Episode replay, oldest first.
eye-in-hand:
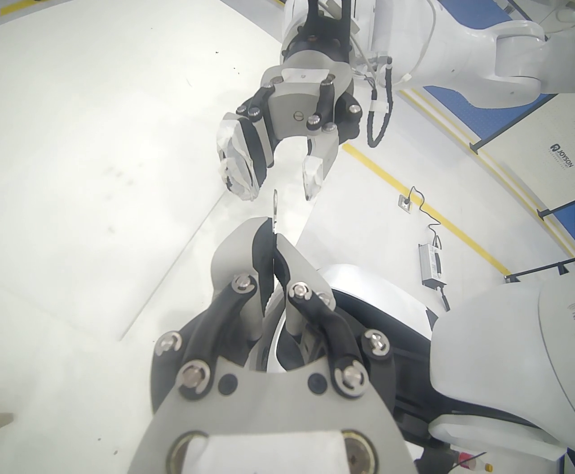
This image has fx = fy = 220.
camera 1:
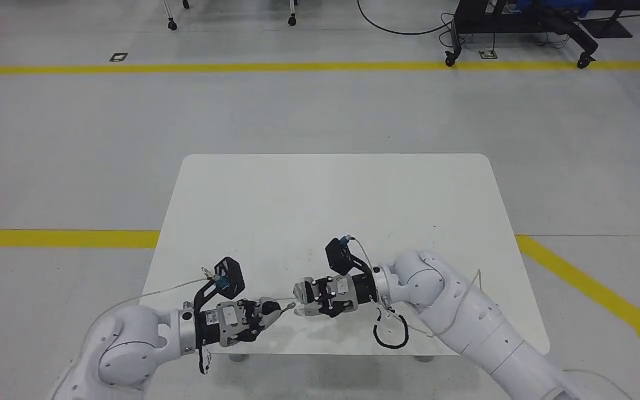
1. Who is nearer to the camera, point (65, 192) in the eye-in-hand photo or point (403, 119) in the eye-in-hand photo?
Point (65, 192) in the eye-in-hand photo
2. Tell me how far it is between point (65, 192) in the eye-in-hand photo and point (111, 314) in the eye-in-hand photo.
150 millimeters
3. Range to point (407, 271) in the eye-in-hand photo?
1320 millimeters
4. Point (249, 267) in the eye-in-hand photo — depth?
97 millimeters
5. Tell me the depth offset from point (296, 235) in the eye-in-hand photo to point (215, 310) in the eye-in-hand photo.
-256 millimeters
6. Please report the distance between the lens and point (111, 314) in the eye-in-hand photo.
208 millimeters
